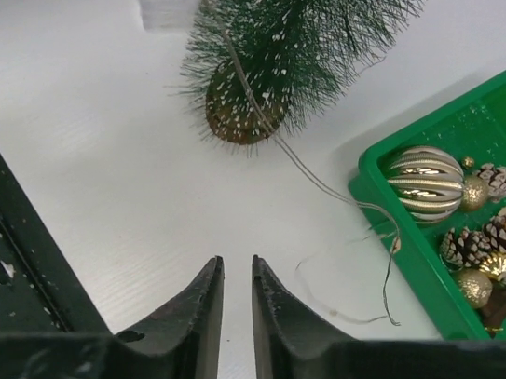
(1) Which way does the pine cone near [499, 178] need to move, left or right, to be horizontally centred in the photo?
Solution: left
(2) To line up with the green tray near [494, 124], should the gripper slide right or left?
Solution: right
(3) Determine whether a 20 inches forward translation of the gripper moves the fingertips beyond the point level with the green tray near [494, 124].
Solution: yes
